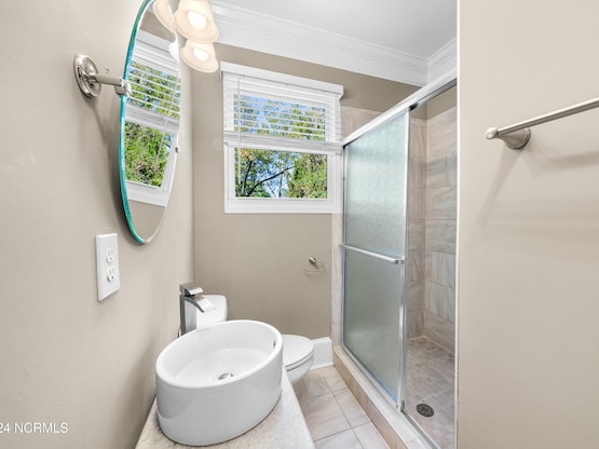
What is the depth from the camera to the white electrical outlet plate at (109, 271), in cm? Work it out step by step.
Opposite edges: (106, 233), (108, 296)
Real size across the line of sight ≈ 13.1 cm
Size in pixels = sqrt((108 - 106)^2 + (296 - 233)^2) = 63 px
Focal length ≈ 250 px
Distance = focal length * real size / size in pixels = 250 * 13.1 / 63 = 52.0 cm
